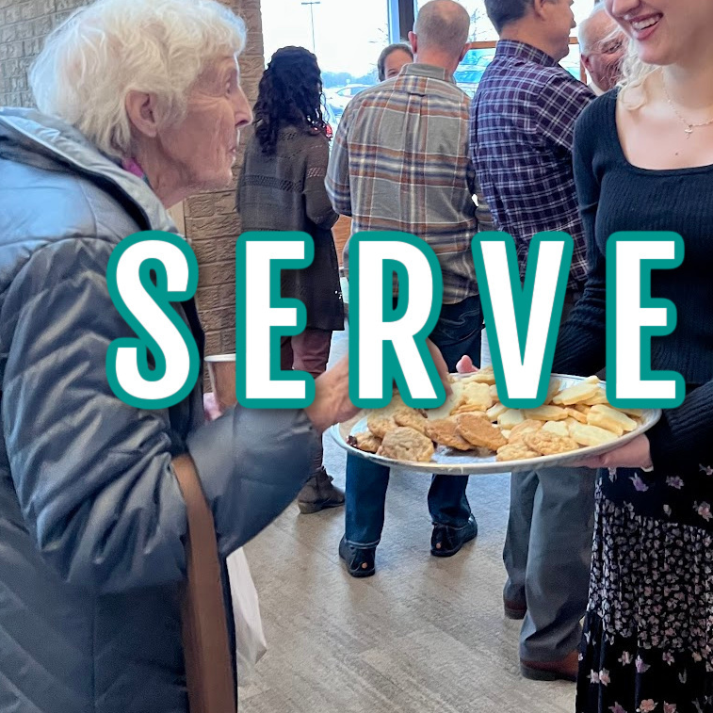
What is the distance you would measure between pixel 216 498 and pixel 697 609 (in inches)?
31.8

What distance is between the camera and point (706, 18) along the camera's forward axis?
4.53 feet

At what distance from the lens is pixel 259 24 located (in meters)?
4.15

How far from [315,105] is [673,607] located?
8.44 feet

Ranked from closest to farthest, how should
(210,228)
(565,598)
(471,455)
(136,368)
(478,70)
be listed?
1. (136,368)
2. (471,455)
3. (565,598)
4. (210,228)
5. (478,70)

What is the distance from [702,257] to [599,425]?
25 centimetres

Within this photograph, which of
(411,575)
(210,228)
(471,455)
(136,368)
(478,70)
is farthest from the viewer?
(478,70)

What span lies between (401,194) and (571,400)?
1781mm

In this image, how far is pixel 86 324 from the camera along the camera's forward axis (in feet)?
3.28

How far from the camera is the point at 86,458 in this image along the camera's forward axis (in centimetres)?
99

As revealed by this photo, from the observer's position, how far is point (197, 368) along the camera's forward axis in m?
1.13

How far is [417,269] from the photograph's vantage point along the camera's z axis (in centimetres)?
198

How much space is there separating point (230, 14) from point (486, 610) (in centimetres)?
212

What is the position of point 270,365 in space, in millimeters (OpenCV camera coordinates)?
(-94, 10, 1194)

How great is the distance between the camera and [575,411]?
1452 millimetres

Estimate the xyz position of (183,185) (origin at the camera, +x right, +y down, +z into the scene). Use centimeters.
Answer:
(-21, -21, 132)

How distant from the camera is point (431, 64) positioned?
127 inches

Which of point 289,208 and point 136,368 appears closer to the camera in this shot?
point 136,368

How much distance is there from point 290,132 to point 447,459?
8.30 ft

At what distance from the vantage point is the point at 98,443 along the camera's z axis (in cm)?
100

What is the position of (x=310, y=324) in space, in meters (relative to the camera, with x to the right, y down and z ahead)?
(-0.16, -0.11, 3.82)

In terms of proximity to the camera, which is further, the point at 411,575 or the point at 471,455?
the point at 411,575
